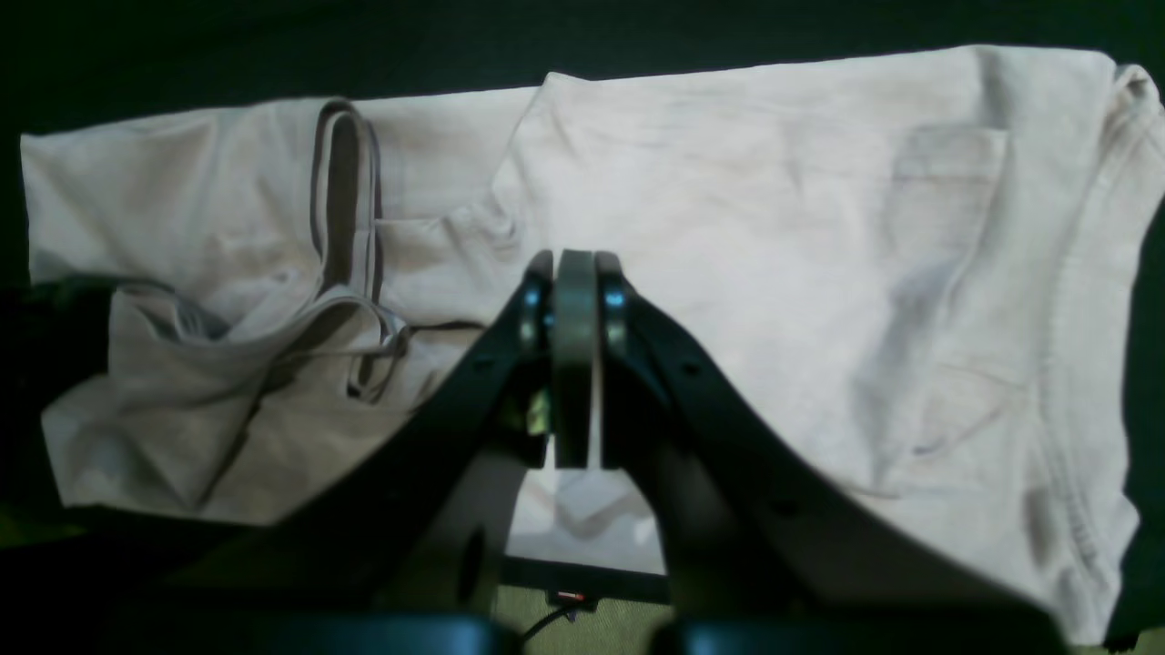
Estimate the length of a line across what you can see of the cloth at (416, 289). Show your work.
Physical size: about 48.1 cm
Edge pixels: (30, 256), (1122, 350)
Apparent size = sqrt((1122 - 30)^2 + (350 - 256)^2) = 1096 px
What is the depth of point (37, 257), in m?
0.248
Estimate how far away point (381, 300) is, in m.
0.218
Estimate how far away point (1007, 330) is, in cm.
16.7
